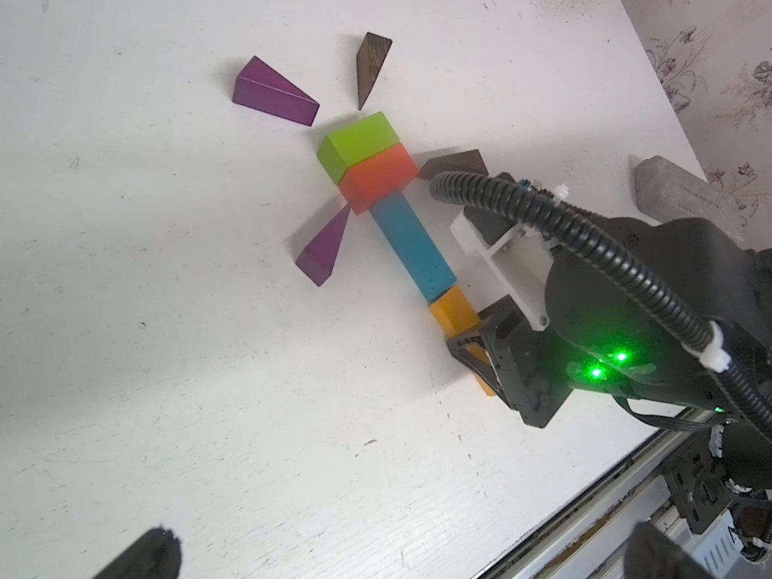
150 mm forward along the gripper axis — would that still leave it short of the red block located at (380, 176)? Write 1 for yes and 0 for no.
1
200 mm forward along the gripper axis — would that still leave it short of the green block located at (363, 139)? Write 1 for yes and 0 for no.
1
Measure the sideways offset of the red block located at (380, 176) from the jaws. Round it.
Maybe 2 cm to the left.
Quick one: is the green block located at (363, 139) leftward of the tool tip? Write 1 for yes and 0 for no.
1
